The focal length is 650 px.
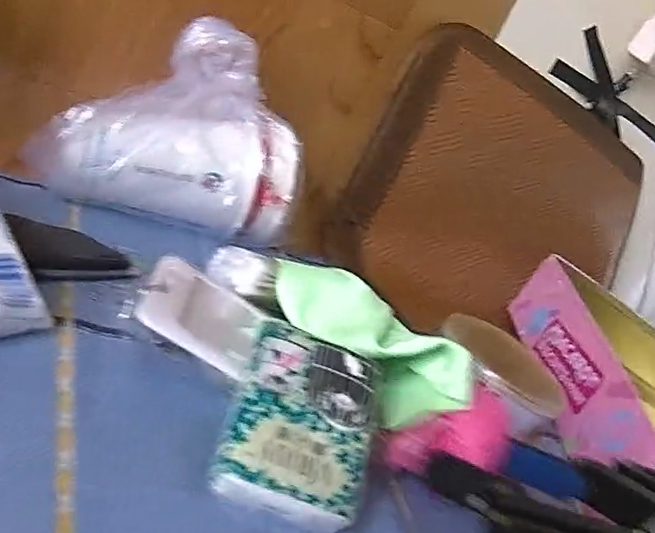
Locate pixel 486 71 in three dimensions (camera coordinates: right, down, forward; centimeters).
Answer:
(13.9, -17.3, 53.5)

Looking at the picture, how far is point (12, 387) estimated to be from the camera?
0.226 metres

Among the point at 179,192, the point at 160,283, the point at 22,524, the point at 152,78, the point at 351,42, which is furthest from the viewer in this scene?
the point at 351,42

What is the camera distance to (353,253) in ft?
1.768

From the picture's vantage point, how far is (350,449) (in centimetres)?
24.6

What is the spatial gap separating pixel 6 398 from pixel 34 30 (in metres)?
0.314

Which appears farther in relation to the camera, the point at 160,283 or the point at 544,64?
the point at 544,64

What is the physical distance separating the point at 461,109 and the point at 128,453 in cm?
41.8

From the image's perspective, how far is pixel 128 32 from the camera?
1.459 ft

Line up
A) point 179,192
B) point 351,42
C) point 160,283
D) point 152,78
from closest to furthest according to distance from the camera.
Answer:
point 160,283, point 179,192, point 152,78, point 351,42

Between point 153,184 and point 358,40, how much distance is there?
22.1cm

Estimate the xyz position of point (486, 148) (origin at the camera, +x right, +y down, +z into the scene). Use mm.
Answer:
(141, -108, 560)

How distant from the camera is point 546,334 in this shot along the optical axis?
1.549ft

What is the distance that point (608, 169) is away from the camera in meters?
0.637

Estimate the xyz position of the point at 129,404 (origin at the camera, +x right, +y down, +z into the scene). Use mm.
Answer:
(-81, 56, 252)

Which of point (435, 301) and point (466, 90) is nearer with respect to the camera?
point (466, 90)

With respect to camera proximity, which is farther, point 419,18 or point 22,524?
point 419,18

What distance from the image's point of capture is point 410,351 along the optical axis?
29.0 cm

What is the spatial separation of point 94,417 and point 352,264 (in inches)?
12.67

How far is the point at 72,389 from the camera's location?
24.3 centimetres

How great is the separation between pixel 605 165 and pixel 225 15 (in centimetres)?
40.7

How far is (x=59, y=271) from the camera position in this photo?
0.989 ft

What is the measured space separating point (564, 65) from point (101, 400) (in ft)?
1.769
